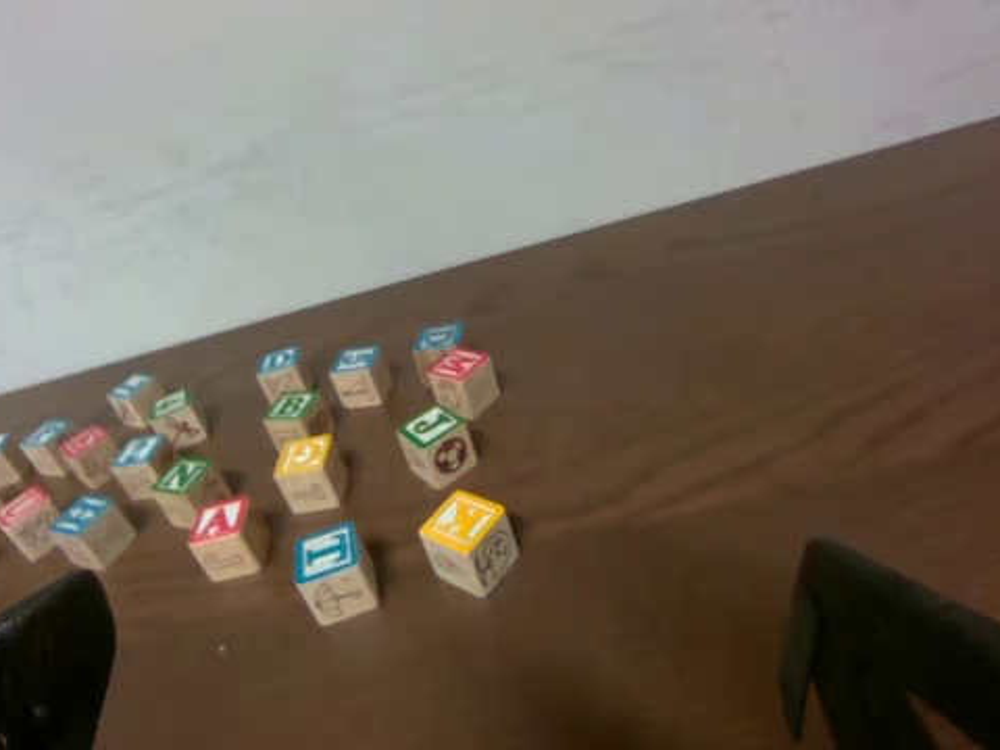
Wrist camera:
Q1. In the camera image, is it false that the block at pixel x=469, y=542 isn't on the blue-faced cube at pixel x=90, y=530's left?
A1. no

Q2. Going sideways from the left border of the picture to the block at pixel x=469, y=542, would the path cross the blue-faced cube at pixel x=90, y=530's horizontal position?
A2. yes

